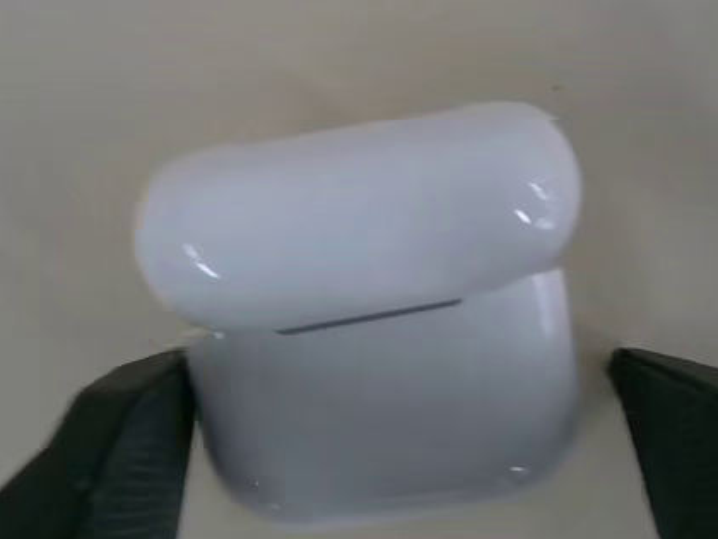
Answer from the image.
<question>For this image, determine the depth of pixel x=315, y=521. Use a full sentence.</question>
<answer>The photo places pixel x=315, y=521 at a depth of 8.7 cm.</answer>
<question>For this image, determine the depth of the white case located at x=370, y=312. Use a full sentence.</question>
<answer>The photo places the white case located at x=370, y=312 at a depth of 7.8 cm.</answer>
<question>For this image, determine the depth of pixel x=217, y=266. Use a full sentence.</question>
<answer>The photo places pixel x=217, y=266 at a depth of 7.4 cm.</answer>
<question>For this image, determine the depth of pixel x=546, y=136. Use a full sentence.</question>
<answer>The photo places pixel x=546, y=136 at a depth of 7.3 cm.</answer>
<question>For this image, determine the depth of pixel x=373, y=450. Use a full sentence.</question>
<answer>The photo places pixel x=373, y=450 at a depth of 8.4 cm.</answer>
